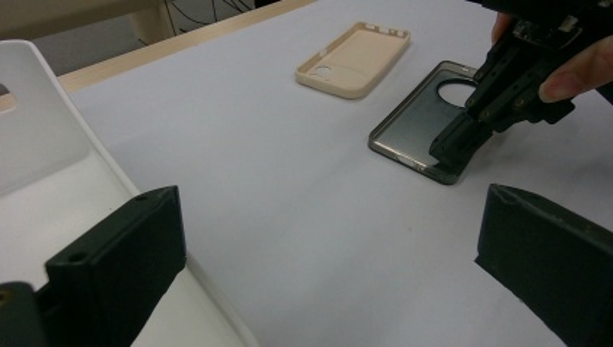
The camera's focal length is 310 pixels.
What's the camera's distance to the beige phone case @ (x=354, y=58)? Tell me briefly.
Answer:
About 38.0 cm from the camera.
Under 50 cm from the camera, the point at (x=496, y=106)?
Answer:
yes
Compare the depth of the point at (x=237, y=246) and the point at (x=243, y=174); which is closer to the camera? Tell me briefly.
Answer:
It's the point at (x=237, y=246).
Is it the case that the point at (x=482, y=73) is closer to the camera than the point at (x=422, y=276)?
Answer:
no
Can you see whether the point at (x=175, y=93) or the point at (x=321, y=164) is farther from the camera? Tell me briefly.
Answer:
the point at (x=175, y=93)
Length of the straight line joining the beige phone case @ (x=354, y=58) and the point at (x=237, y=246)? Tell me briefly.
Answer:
Just about 27.6 cm.
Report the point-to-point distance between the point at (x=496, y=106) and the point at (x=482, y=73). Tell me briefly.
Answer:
Around 3.5 cm, point to point.
